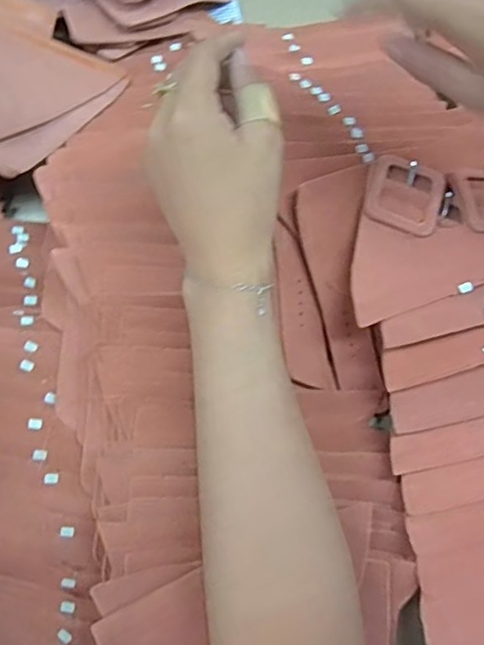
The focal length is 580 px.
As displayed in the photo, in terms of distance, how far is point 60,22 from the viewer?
405 millimetres

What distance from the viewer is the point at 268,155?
28.8cm

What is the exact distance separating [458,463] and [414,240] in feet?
0.439

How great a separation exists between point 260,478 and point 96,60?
0.316m

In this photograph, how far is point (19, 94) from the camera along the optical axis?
1.224ft

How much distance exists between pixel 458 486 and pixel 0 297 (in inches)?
11.85

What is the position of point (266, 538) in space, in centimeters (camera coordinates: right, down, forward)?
(1.1, 10.0, 29.7)

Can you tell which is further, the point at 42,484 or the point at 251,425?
the point at 42,484

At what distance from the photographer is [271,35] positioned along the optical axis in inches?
17.60

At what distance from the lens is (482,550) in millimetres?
354

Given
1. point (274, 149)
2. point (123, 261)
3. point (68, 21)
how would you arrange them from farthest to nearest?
point (68, 21) → point (123, 261) → point (274, 149)

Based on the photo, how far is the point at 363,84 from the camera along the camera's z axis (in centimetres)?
42.4

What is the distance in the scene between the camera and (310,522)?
0.307 meters

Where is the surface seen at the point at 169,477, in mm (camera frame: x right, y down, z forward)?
(-43, 88, 355)

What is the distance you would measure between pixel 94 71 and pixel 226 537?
324 mm

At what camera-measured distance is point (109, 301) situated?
0.352 meters

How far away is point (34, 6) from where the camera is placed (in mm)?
402

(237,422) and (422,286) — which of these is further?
(422,286)

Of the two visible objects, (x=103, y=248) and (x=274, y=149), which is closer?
(x=274, y=149)

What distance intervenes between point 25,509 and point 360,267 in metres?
0.244

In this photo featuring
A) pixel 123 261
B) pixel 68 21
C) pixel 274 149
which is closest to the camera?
pixel 274 149

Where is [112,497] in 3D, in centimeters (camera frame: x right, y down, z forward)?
(-7.5, 9.8, 35.2)

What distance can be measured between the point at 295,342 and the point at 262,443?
0.313 feet
